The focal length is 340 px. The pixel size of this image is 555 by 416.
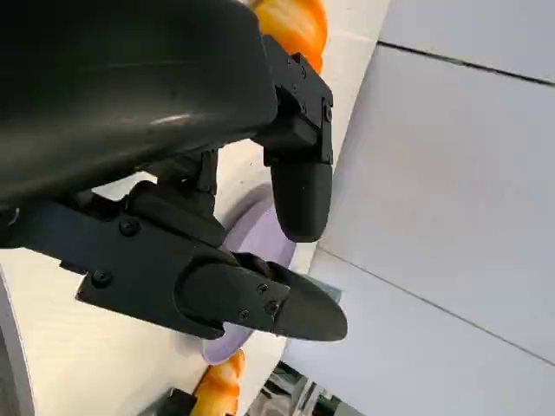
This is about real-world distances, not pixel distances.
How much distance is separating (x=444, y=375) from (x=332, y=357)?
24.1 centimetres

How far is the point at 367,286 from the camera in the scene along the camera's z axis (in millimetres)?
682

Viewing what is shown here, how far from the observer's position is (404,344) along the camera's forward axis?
0.674 m

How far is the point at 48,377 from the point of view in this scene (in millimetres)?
194

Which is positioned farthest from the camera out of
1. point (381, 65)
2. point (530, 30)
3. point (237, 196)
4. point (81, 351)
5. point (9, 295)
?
point (381, 65)

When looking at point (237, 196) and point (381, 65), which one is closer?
point (237, 196)

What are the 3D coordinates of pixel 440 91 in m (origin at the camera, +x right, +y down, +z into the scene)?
(0.241, -0.181, 0.517)

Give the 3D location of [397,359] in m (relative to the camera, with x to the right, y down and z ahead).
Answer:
(0.235, 0.307, 0.691)

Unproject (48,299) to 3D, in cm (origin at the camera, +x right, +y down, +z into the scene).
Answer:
(-12.0, 4.6, 17.3)

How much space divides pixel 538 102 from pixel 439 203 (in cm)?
19.2

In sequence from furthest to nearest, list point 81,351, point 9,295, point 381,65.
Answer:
point 381,65, point 81,351, point 9,295

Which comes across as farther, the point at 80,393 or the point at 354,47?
the point at 354,47

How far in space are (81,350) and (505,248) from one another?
1.868 ft

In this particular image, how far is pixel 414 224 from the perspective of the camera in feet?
1.951

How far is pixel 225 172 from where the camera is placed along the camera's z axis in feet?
0.941

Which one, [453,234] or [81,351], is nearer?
[81,351]

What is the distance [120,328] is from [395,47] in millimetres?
543

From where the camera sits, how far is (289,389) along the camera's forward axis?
171.9 cm

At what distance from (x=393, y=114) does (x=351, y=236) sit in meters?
0.240

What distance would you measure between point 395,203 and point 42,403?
0.543 meters

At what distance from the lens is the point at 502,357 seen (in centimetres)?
57.6

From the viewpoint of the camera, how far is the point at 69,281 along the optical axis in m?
0.181

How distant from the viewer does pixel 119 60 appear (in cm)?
5.7
